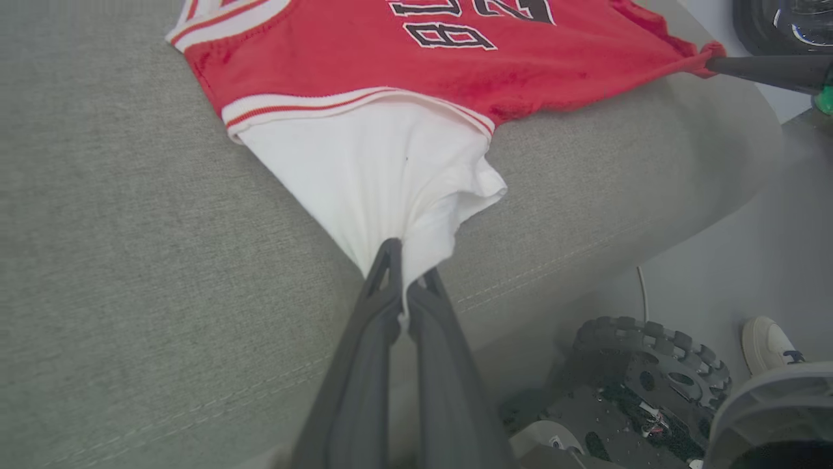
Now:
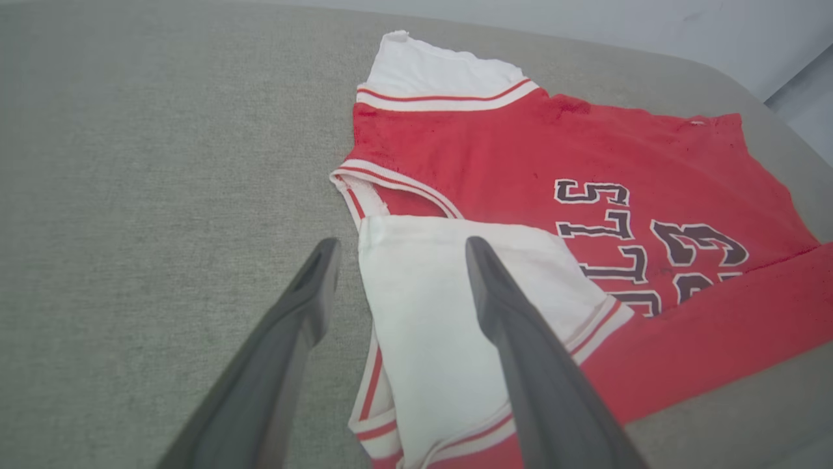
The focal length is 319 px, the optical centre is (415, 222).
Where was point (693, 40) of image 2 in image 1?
out of view
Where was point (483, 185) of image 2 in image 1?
[353, 16]
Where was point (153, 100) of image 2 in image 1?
out of view
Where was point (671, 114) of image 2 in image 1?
out of view
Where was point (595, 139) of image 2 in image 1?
out of view
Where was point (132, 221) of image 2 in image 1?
out of view
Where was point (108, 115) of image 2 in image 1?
out of view
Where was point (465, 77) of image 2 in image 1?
out of view
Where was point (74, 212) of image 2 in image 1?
out of view
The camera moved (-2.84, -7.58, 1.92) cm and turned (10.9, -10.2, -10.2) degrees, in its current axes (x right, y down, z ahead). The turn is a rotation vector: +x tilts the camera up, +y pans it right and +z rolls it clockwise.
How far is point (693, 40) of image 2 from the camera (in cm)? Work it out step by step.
In image 1: out of view, so can't triangulate
Depth ≈ 67.8 cm
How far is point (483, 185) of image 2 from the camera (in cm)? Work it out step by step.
In image 1: (353, 16)
Lens distortion: small
Corrected for the turn = (353, 16) rotated by (-10.9, 10.2, 10.2) degrees = (442, 93)
Shift in y = 93 − 185 = -92 px
Pixels from centre = 93 − 222 = -129 px
Depth = (focal length × move down − pixels from centre × move ahead) ÷ shift = (319 × (-7.58) − (-129) × 1.92) ÷ (-92) = (-2418.02 − (-247.68)) ÷ (-92) = -2170.34 ÷ (-92) = 23.6 cm
